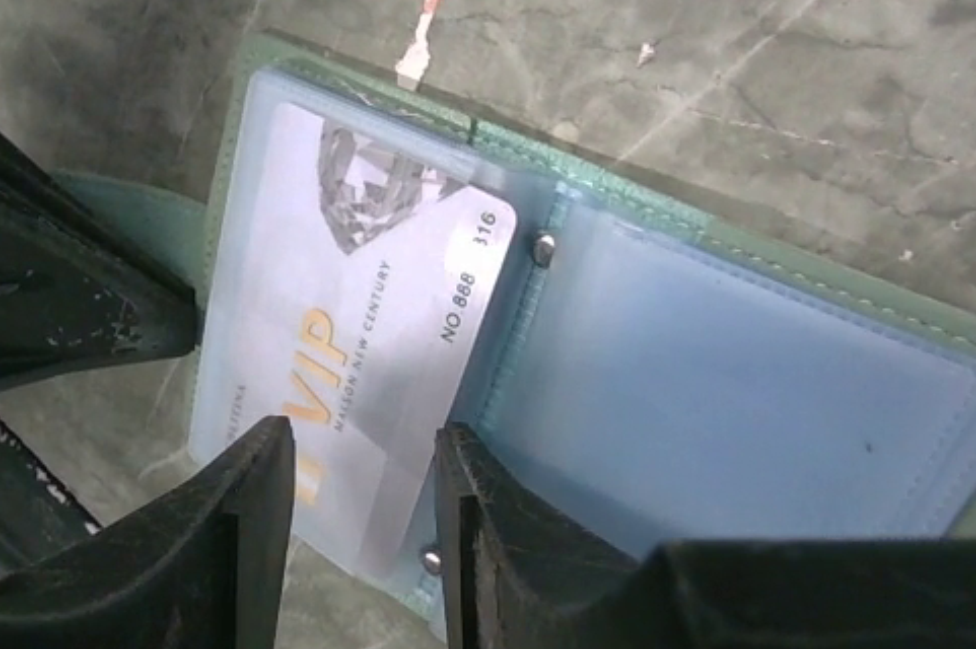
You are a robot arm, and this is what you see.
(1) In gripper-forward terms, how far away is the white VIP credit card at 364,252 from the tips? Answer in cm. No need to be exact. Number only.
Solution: 3
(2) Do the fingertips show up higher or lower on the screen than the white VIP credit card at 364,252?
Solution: Lower
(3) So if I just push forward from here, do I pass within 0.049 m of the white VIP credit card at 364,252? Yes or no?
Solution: Yes
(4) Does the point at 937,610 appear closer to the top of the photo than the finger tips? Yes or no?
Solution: No
